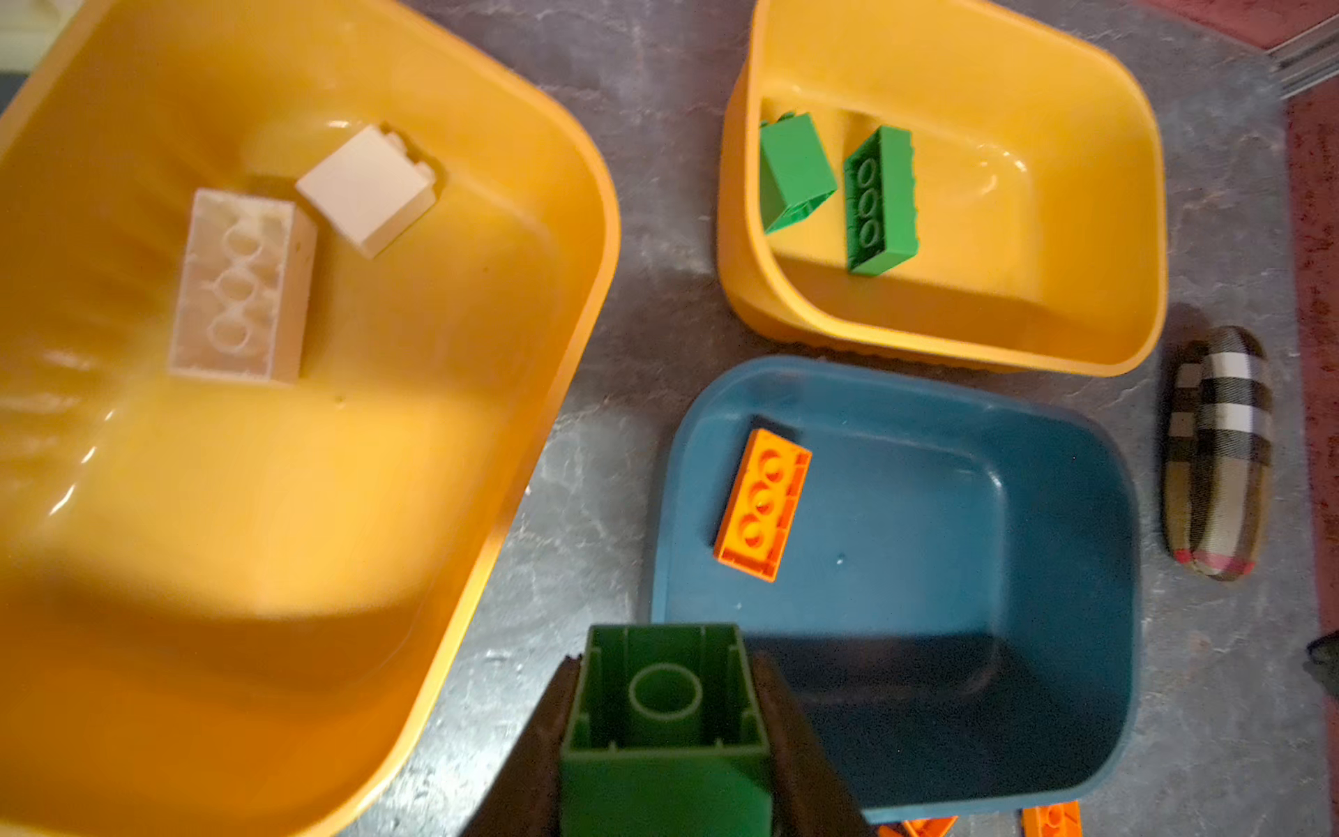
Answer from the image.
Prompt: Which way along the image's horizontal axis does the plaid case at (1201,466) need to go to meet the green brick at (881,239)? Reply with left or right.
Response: left

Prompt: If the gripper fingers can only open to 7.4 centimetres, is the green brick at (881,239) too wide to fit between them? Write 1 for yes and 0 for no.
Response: 0

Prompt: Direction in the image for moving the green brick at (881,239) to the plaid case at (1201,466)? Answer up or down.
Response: down

